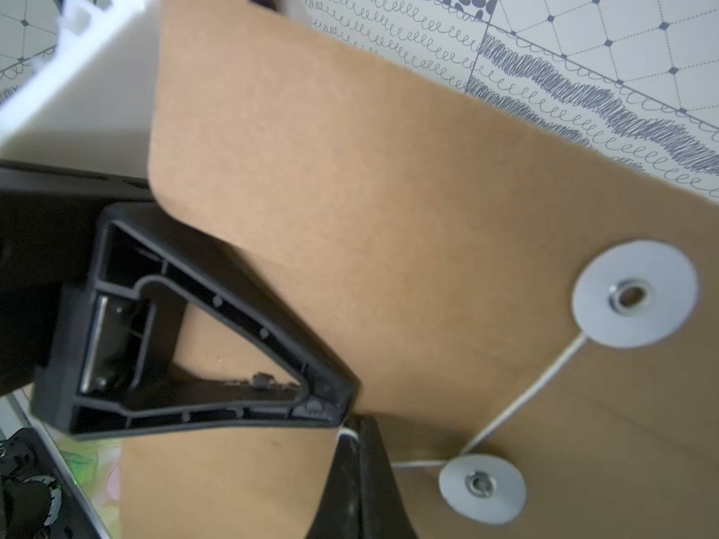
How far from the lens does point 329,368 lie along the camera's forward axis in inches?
3.42

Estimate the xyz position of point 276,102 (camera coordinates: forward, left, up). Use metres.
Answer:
(0.065, 0.018, 0.034)

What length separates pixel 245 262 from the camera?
3.26 inches

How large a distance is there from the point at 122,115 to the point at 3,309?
2.06 inches

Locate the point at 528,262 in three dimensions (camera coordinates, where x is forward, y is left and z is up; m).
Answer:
(0.071, -0.039, 0.002)

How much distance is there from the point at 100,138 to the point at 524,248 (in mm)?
114

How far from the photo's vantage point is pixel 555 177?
2.54 inches

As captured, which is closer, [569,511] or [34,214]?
[34,214]

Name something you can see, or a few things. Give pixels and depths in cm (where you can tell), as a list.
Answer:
- flap washer [633, 293]: 6.9 cm
- string [529, 396]

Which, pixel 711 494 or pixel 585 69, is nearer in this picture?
pixel 711 494

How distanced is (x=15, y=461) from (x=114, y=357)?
0.536 metres

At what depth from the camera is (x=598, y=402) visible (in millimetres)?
79

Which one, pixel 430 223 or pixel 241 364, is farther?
pixel 241 364

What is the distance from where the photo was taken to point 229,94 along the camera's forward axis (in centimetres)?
6.4

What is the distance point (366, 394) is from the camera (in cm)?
9.1

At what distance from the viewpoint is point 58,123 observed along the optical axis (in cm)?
7.3

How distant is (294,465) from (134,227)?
0.285ft

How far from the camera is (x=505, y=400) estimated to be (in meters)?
0.084
